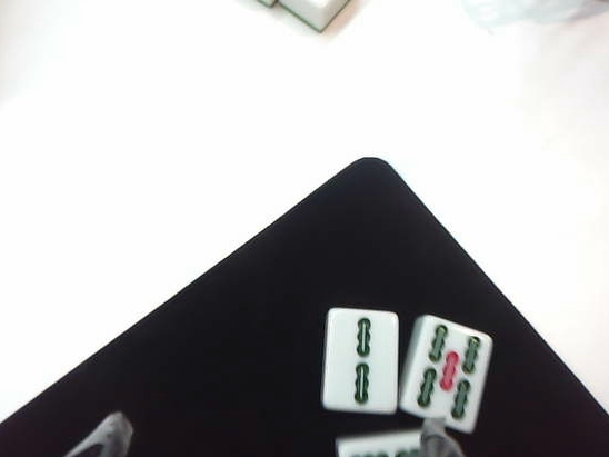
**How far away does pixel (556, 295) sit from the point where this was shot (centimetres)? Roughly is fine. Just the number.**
26

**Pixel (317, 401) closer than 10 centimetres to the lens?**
No

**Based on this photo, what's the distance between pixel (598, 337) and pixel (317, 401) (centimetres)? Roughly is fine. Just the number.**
15

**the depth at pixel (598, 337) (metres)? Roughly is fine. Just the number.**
0.25

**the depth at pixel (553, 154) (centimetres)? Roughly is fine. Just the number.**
28

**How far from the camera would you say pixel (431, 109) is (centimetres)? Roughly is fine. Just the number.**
29

